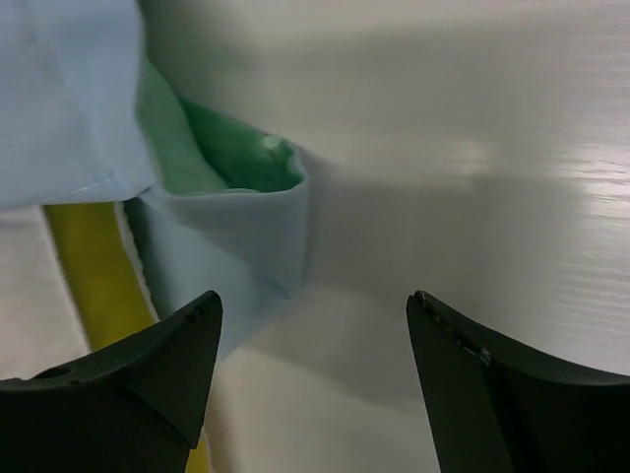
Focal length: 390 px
**Question:** Quick one: depth of the spot at [428, 327]?
**Answer:** 12.2 centimetres.

**Question:** Could you tell me how far apart the spot at [428, 327] and the spot at [352, 437] really are?
**Answer:** 9.2 centimetres.

**Question:** What's the camera depth reading for the spot at [246, 182]?
**Answer:** 17.1 centimetres.

**Question:** Estimate the distance that separates the spot at [473, 114] and the spot at [246, 182].
**Answer:** 9.5 centimetres.

**Question:** What's the distance to the spot at [416, 293] from the camera position?
**Answer:** 14.1 centimetres.

**Question:** Taking depth into account, what's the distance between the spot at [390, 22] and the spot at [415, 284]?
**Answer:** 9.8 centimetres.

